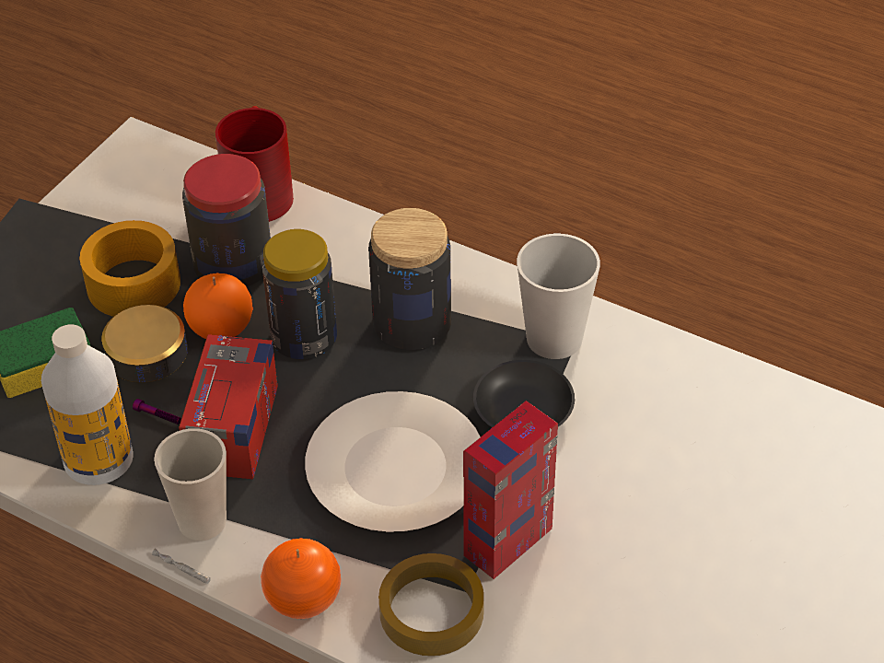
what is distance of the cup at (556, 308) to the camera
Answer:
1.73 m.
Pixel (342, 151) is further than the jar at (299, 294) by how much?
Answer:
1.56 m.
Estimate depth: the can at (145, 343).
Answer:
1.78 m.
What's the distance to pixel (259, 82) from the camera position?
Answer:
3.43 m.
Depth estimate for pixel (698, 551), please.
Answer:
1.63 m.
Can you tell how far pixel (17, 378) is from the camera?
Answer:
1.76 m.
What's the range from the camera to pixel (794, 536)?
Answer:
1.64 m.
